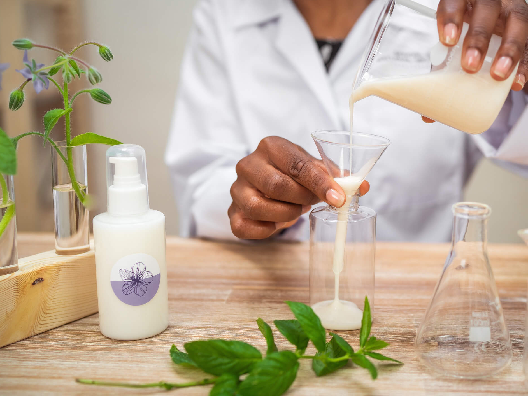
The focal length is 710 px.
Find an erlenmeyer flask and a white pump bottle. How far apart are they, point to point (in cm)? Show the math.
Erlenmeyer flask: at (466, 305), depth ≈ 46.1 cm
White pump bottle: at (130, 252), depth ≈ 46.2 cm
Gap across the image ≈ 22.2 cm
Depth gap = 46.2 − 46.1 = 0.1 cm
Straight-line distance = √(gap across the image² + depth gap²) = √(22.2² + 0.1²) = 22.2 cm
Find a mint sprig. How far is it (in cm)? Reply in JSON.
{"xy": [269, 366], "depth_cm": 41.1}
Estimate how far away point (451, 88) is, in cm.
45.6
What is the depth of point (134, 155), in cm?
47.0
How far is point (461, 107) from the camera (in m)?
0.462
